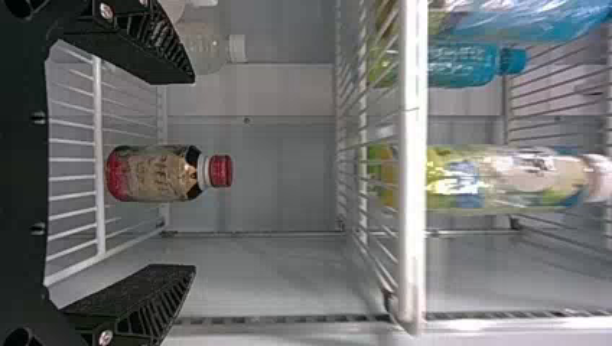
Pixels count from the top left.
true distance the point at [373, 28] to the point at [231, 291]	262 millimetres
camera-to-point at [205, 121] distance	515 millimetres
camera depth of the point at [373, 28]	269 millimetres
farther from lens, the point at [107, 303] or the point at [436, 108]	the point at [436, 108]
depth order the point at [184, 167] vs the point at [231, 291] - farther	the point at [184, 167]
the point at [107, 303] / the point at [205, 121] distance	430 millimetres
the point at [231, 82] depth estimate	506 millimetres
